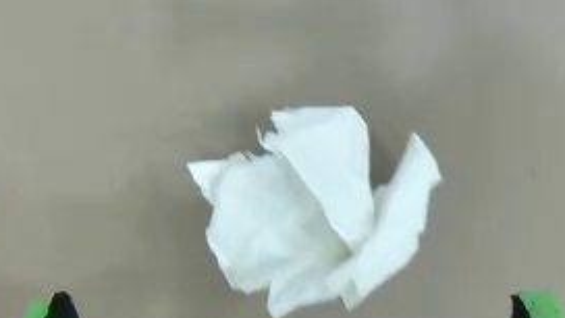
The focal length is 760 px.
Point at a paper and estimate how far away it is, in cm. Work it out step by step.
Pixel: (302, 233)
Endpoints: (221, 266), (423, 142)
Span in the image = sqrt((423 - 221)**2 + (266 - 142)**2) = 237 px
Actual span ~ 6.1 cm
Depth = focal length * actual span / span in the image = 760 * 6.1 / 237 = 19.6 cm
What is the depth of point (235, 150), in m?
0.208
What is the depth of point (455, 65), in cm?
20.3
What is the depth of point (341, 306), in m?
0.214
